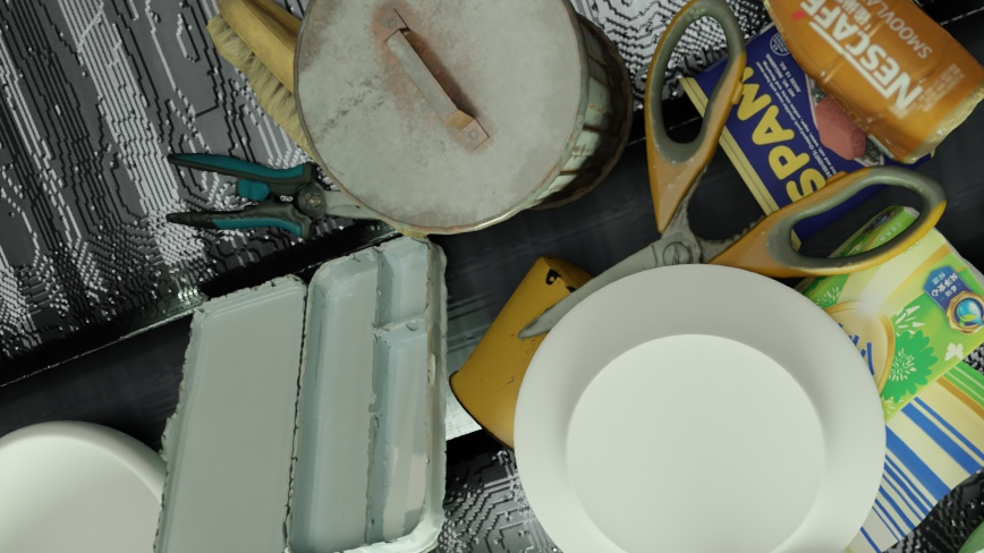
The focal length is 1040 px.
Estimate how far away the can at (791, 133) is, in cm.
57.5
